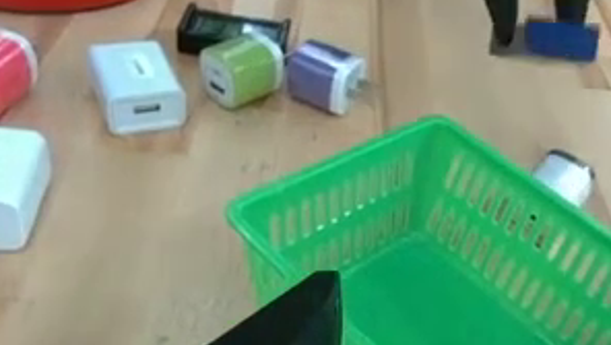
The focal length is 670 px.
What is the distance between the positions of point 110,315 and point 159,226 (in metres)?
0.05

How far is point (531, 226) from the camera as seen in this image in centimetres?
26.0

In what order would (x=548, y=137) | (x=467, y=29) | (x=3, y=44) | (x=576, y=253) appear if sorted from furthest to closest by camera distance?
(x=467, y=29) > (x=548, y=137) > (x=3, y=44) > (x=576, y=253)

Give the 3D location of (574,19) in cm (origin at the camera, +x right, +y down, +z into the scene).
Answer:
(12.8, -7.3, 30.5)

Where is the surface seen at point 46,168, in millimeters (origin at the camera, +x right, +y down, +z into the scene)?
(-106, -1, 306)

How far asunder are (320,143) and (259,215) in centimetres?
12.7

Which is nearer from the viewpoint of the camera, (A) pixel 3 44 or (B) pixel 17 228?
(B) pixel 17 228

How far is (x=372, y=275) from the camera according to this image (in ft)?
0.94

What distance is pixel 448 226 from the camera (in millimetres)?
294

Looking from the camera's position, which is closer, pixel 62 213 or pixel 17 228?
pixel 17 228

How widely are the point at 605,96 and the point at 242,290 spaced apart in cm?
29.6

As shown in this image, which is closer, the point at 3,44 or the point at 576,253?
the point at 576,253

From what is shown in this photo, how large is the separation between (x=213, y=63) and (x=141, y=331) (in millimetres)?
156

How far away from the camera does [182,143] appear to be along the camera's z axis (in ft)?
1.14

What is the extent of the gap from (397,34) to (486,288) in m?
0.23

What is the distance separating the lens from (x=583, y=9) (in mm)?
305

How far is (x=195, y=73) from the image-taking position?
39.8cm

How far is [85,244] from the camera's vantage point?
0.29 m

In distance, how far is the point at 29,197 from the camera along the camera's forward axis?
286 millimetres

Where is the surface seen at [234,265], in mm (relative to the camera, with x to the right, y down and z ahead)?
(-28, 39, 290)

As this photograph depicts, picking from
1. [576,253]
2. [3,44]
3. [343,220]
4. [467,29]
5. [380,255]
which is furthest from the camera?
[467,29]

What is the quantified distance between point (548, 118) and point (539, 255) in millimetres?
168

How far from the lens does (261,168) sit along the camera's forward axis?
1.113ft
